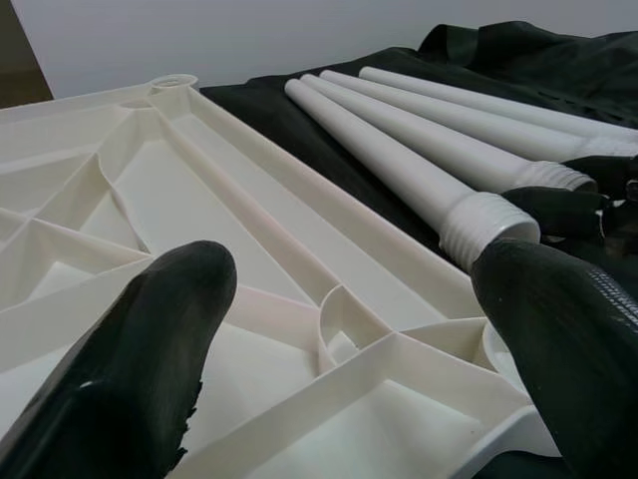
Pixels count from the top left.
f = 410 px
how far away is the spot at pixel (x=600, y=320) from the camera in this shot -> 0.063 meters
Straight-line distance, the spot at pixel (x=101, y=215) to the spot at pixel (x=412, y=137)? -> 0.243 meters
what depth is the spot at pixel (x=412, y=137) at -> 0.334 meters
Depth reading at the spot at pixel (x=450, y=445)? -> 0.144 meters
